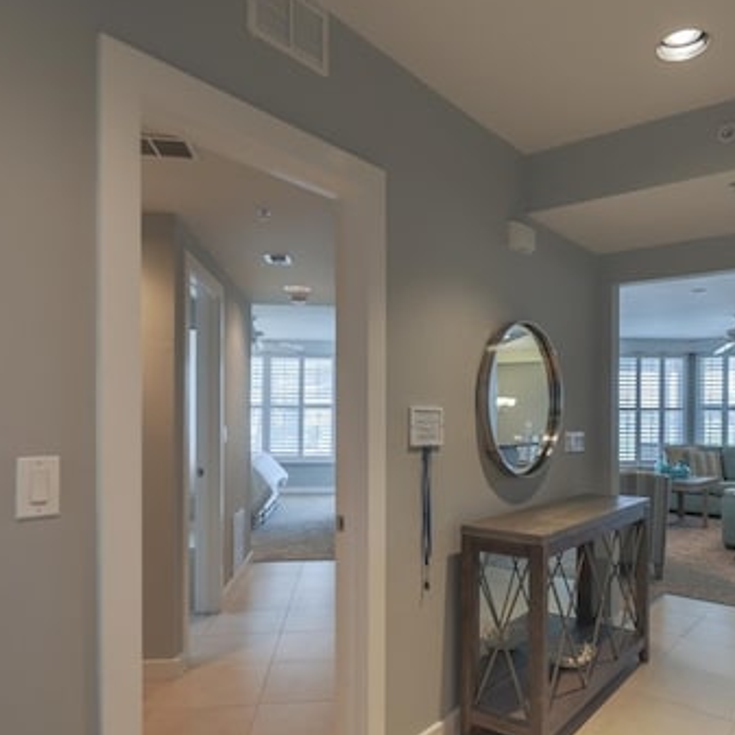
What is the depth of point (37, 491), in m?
1.254
